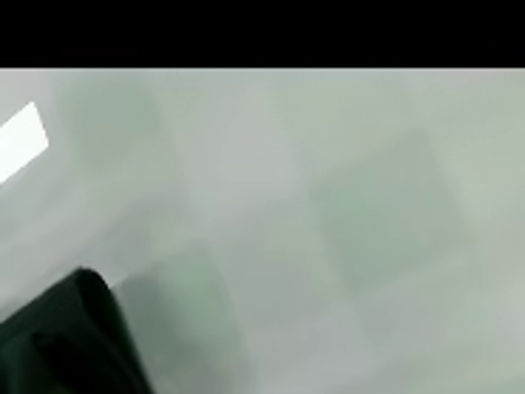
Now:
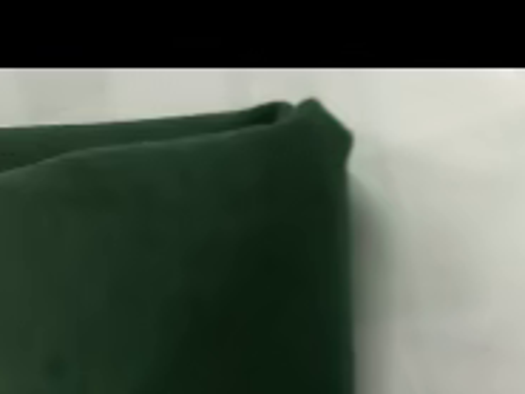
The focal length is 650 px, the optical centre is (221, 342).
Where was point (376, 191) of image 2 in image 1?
out of view
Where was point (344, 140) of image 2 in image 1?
out of view
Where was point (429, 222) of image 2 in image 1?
out of view
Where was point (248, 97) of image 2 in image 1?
out of view
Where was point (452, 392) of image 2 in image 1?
out of view
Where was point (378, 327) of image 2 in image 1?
out of view
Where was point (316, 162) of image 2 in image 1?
out of view
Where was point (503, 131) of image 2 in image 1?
out of view
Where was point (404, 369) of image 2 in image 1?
out of view
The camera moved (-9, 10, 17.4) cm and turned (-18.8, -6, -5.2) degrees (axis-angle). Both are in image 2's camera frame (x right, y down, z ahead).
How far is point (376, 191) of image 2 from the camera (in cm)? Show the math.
In image 1: out of view, so can't triangulate
Depth ≈ 15.5 cm
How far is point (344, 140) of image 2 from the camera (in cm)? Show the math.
In image 1: out of view, so can't triangulate
Depth ≈ 15.7 cm
